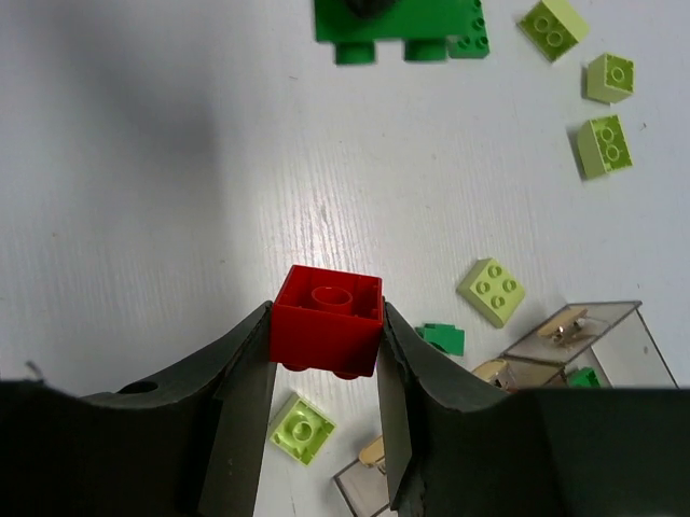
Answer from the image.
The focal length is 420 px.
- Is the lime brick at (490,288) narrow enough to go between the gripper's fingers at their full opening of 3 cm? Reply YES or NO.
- NO
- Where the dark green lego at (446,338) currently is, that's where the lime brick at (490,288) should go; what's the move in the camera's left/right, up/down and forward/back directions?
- left 3.3 cm, down 3.6 cm, back 0.6 cm
